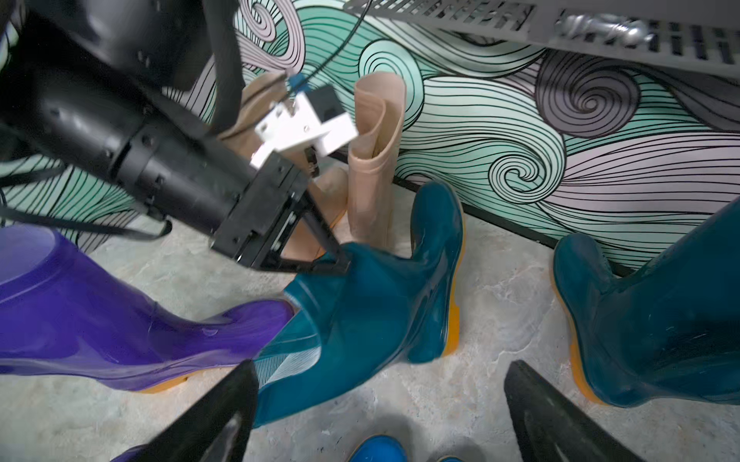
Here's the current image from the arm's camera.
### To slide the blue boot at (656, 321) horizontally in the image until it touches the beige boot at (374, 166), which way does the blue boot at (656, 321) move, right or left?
left

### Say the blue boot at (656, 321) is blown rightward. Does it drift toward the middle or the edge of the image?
the edge

